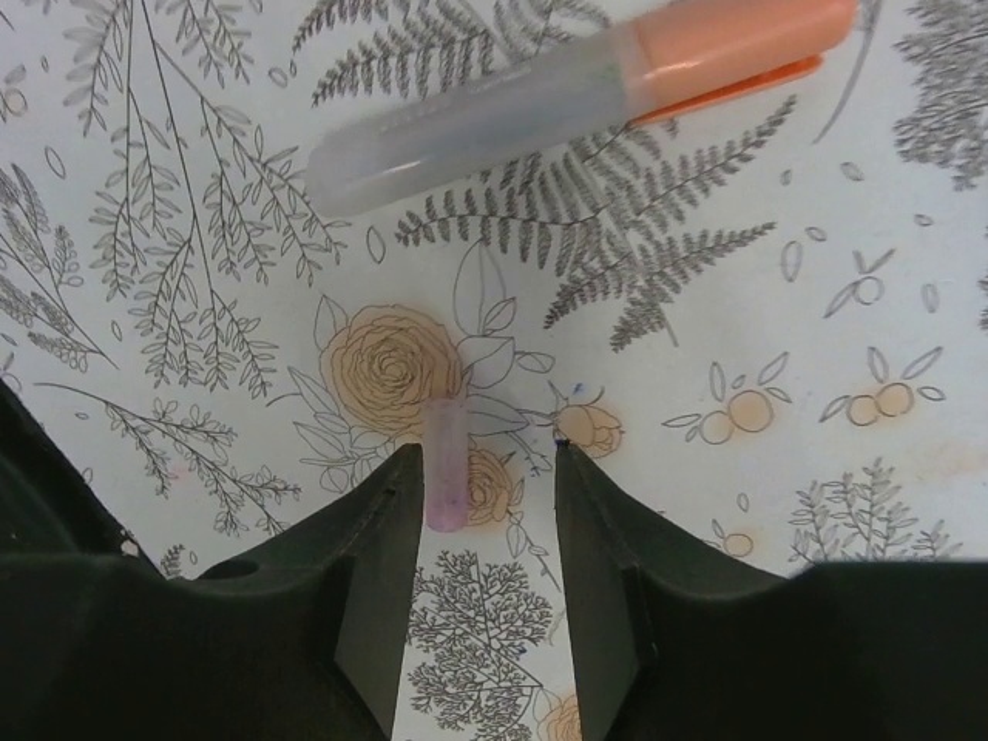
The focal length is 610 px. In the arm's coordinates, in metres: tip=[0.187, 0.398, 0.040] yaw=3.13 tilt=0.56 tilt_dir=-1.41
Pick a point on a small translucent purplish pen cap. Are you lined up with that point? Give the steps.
Small translucent purplish pen cap: pixel (443, 440)
Going straight down, the gripper lands at: (499, 417)
Gap right in the image ≈ -0.016 m
Gap up in the image ≈ -0.006 m
Image right, in the arm's axes = (cos(yaw), sin(yaw)) = (cos(3.13), sin(3.13)) = (-1.000, 0.012)
Image up, in the arm's axes = (-sin(yaw), cos(yaw)) = (-0.012, -1.000)
Move = gap right × image right + gap up × image up = -0.016 × (-1.000, 0.012) + (-0.006) × (-0.012, -1.000) = (0.016, 0.006) m
Target = tip + move = (0.187, 0.398) + (0.016, 0.006) = (0.203, 0.404) m
Length of the move = √(0.016² + 0.006²) = 0.017 m
Lined up (within 0.02 m)? 0.017 < 0.02, so yes
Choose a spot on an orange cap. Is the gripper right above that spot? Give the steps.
Orange cap: pixel (712, 53)
Going straight down, the gripper lands at: (499, 417)
Gap right in the image ≈ 0.044 m
Gap up in the image ≈ 0.089 m
Image right, in the arm's axes = (cos(yaw), sin(yaw)) = (cos(3.13), sin(3.13)) = (-1.000, 0.012)
Image up, in the arm's axes = (-sin(yaw), cos(yaw)) = (-0.012, -1.000)
Move = gap right × image right + gap up × image up = 0.044 × (-1.000, 0.012) + 0.089 × (-0.012, -1.000) = (-0.045, -0.088) m
Target = tip + move = (0.187, 0.398) + (-0.045, -0.088) = (0.142, 0.310) m
Length of the move = √((-0.045)² + (-0.088)²) = 0.099 m
Lined up (within 0.02 m)? 0.099 ≥ 0.02, so no
